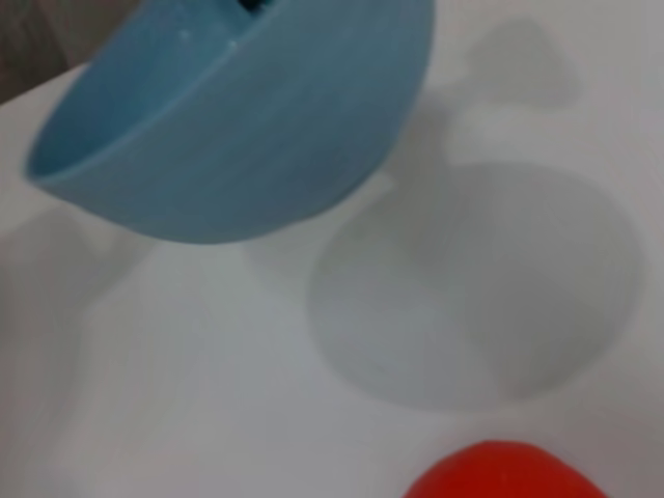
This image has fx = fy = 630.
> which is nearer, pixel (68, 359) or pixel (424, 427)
pixel (424, 427)
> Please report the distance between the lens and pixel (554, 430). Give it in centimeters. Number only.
23.2
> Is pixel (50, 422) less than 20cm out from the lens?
no
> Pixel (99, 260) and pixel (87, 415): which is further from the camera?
pixel (99, 260)
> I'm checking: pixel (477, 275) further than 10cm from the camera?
yes
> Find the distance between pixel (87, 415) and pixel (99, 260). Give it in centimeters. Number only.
10.5
